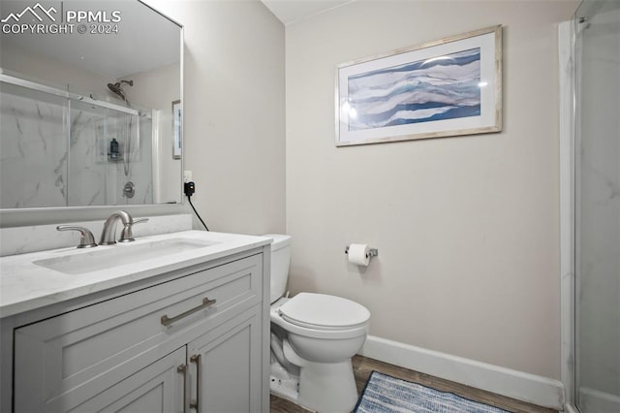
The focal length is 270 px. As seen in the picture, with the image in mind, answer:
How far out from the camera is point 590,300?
1.17 meters

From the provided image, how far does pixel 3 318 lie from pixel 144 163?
2.89 ft

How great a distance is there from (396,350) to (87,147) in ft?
6.23

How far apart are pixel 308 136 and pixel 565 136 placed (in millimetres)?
1432

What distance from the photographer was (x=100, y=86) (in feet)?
3.42

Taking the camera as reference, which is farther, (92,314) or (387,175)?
(387,175)

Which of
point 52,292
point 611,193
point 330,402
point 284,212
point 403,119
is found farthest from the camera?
point 284,212

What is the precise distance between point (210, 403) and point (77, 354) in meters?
0.47

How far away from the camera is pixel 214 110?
4.86 feet

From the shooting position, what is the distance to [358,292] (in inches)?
71.3

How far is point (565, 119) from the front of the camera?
1277 mm

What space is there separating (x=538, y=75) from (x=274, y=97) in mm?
1538

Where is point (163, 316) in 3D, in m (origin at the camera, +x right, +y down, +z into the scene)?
(-0.39, 0.29, 0.70)

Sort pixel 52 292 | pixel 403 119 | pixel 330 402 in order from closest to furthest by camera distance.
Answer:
pixel 52 292 → pixel 330 402 → pixel 403 119

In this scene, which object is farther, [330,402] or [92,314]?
[330,402]

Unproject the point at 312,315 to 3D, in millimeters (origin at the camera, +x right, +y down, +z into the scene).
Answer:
(12, 559, 1367)

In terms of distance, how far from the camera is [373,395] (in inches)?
55.7

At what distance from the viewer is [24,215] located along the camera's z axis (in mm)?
854

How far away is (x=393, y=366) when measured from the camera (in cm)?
166

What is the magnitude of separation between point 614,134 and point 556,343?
1.02m

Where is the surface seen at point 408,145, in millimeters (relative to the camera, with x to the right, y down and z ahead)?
(605, -372, 1640)

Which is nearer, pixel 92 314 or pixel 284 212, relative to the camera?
pixel 92 314

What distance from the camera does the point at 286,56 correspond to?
6.77ft
